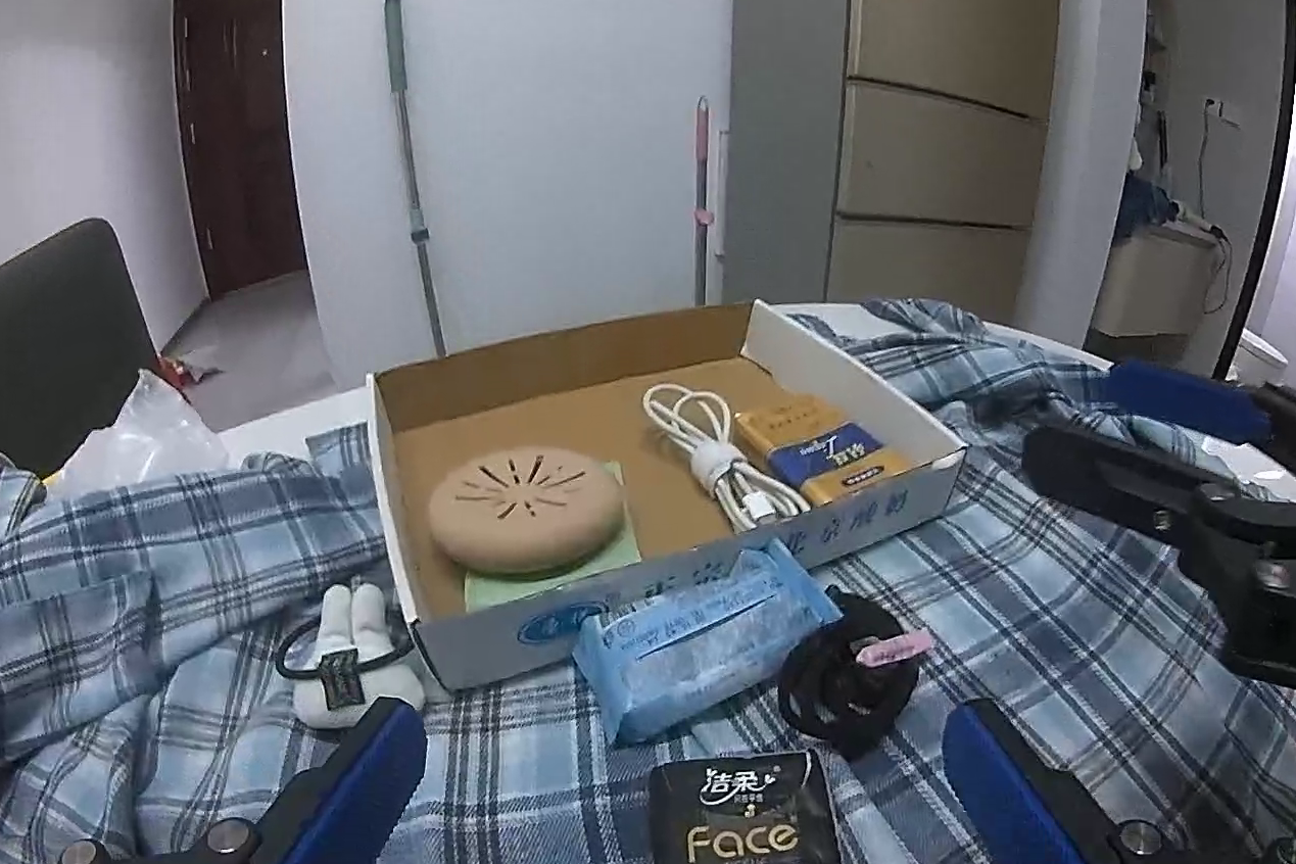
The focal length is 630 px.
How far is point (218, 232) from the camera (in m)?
2.694
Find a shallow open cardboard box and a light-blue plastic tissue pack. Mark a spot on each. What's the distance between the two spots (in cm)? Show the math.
Shallow open cardboard box: pixel (523, 639), depth ≈ 19.9 cm
Light-blue plastic tissue pack: pixel (702, 644), depth ≈ 18.9 cm
Difference in the image plane ≈ 5.8 cm
Depth difference = 19.9 - 18.9 = 1.0 cm
Straight-line distance = sqrt(difference in the image plane^2 + depth difference^2) = sqrt(5.8^2 + 1.0^2) = 5.9 cm
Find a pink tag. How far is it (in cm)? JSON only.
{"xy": [897, 649], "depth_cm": 18.1}
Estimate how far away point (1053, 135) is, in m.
1.131
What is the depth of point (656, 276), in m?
1.402
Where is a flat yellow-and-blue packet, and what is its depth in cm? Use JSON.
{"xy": [824, 450], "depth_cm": 29.3}
